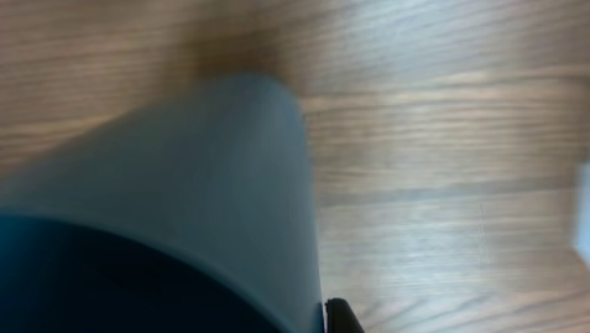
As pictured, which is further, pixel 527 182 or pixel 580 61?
pixel 527 182

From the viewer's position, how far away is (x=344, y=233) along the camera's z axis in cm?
27.9

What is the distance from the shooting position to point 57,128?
0.272 meters

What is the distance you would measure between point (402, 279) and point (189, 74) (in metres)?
0.202

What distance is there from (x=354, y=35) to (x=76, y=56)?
170 millimetres

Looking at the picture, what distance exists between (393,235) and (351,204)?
1.51 inches

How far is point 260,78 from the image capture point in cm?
24.4

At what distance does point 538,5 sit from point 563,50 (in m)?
0.031

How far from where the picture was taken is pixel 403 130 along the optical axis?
0.821ft

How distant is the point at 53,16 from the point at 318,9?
15.7 centimetres

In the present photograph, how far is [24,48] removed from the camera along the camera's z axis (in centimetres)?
25.6

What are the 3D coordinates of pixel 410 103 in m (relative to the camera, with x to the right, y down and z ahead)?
(0.071, -0.039, 0.244)

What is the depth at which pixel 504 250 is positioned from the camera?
0.273m

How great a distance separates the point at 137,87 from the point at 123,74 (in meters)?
0.011

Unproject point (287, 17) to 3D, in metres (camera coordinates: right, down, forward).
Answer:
(-0.004, -0.086, 0.234)

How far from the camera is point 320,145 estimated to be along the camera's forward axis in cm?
25.9

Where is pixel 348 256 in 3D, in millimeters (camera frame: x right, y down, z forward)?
(38, 65, 285)

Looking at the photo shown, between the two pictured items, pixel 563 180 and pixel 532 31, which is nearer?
pixel 532 31

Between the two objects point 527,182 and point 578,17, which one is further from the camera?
point 527,182

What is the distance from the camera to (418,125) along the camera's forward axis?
24.8 centimetres

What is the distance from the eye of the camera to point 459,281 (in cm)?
28.5
